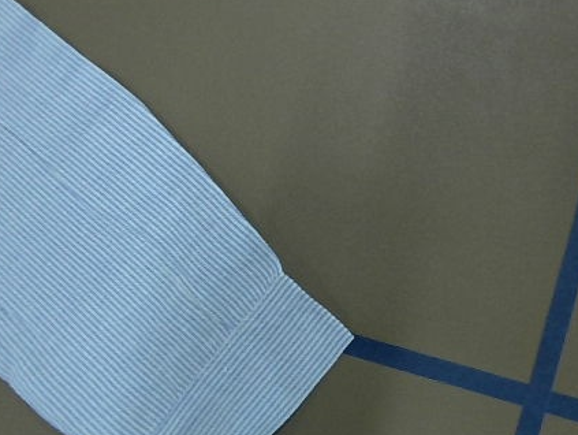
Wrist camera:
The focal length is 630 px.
How far from the camera would you say pixel (100, 298) is (m)?
=> 0.301m.
Between pixel (232, 48) and pixel (525, 86), how far is it (m)?
=> 0.137m.
How far apart are pixel (447, 357) and pixel (487, 58) in real space, point to point (m)?
=> 0.137m.
Could you work out the distance between pixel (100, 298) and pixel (133, 197) (m)?
=> 0.050m.
Let me know the depth of pixel (525, 86). Give it in m.
=> 0.283m.
Estimate depth: pixel (487, 58). Give it in m.
=> 0.287m.
